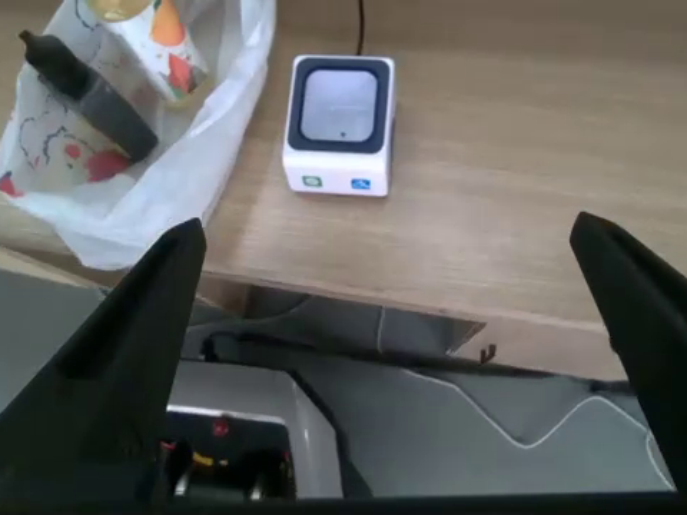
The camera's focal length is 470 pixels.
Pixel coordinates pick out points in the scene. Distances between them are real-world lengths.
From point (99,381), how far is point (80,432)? 1.0 cm
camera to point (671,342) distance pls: 8.2 cm
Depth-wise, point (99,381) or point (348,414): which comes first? Point (99,381)
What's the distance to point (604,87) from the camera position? 45.4 cm
